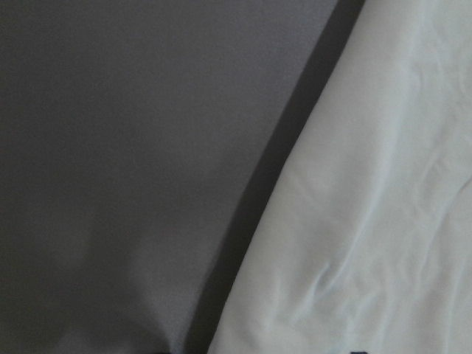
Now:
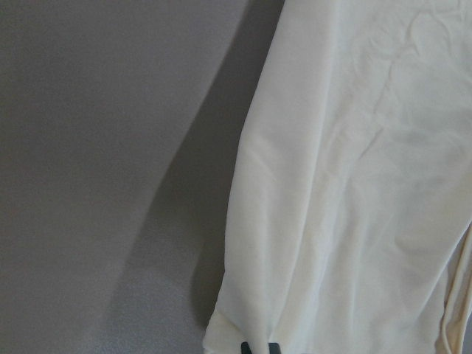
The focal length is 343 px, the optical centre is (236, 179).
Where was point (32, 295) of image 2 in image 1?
out of view
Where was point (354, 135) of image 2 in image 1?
[454, 164]
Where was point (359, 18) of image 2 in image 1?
[466, 26]
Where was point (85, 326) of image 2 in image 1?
out of view
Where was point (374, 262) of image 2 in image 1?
[468, 313]
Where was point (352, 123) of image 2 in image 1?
[452, 150]
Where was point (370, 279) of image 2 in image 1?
[462, 333]
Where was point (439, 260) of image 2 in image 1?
out of view
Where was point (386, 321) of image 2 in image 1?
out of view
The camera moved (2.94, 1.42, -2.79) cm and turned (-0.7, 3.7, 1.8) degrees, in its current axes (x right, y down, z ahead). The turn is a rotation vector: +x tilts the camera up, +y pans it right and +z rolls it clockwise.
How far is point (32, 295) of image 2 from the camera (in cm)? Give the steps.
Match in image 1: out of view, so can't triangulate
Depth ~ 15.9 cm
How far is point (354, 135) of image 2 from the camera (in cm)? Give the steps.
Match in image 1: (454, 164)
Lens distortion: small
Without the rotation = (454, 164) rotated by (0.7, -3.7, -1.8) degrees = (424, 154)
Parallax in x = 424 - 354 = 70 px
Pixels from centre = 424 - 236 = 188 px
Depth = (focal length * move right - pixels from centre * move ahead) / parallax = (343 * 2.94 - 188 * (-2.79)) / 70 = (1008.42 - (-524.52)) / 70 = 1532.94 / 70 = 21.9 cm
